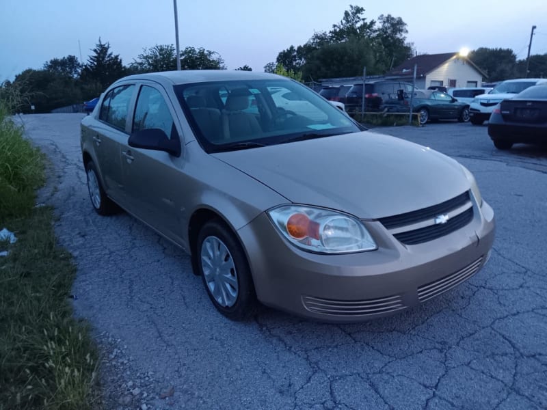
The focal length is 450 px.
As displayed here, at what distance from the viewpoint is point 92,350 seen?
266 centimetres

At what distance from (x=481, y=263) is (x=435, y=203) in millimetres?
647

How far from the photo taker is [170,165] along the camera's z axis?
3.43 metres

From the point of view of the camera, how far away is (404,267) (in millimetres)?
2416

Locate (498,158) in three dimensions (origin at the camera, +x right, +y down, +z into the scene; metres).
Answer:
(4.45, -0.92, 8.80)

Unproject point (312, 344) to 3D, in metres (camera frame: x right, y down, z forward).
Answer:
(0.24, 0.88, 2.80)

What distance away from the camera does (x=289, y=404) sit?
90.7 inches

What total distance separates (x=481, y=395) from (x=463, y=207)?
114 centimetres

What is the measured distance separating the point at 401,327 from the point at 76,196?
17.5ft

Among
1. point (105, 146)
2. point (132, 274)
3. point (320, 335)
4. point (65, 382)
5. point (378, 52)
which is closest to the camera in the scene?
point (65, 382)

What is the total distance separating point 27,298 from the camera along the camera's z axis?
3.22 metres

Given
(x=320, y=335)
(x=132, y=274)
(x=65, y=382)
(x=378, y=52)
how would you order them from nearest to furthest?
1. (x=65, y=382)
2. (x=320, y=335)
3. (x=132, y=274)
4. (x=378, y=52)

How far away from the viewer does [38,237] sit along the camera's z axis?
4.56 meters

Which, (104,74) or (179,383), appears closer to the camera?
(179,383)

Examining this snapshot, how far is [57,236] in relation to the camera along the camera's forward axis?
4805 millimetres

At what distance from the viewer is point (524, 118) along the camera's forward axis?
8719mm

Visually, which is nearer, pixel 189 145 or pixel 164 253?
pixel 189 145

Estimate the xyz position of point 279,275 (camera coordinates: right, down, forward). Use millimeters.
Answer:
(33, 399, 2541)

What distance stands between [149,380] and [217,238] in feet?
3.12

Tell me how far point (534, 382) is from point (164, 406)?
1961mm

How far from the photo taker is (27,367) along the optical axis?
8.16 feet

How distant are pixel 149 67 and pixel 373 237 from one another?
3064 centimetres

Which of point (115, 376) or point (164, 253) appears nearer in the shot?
point (115, 376)
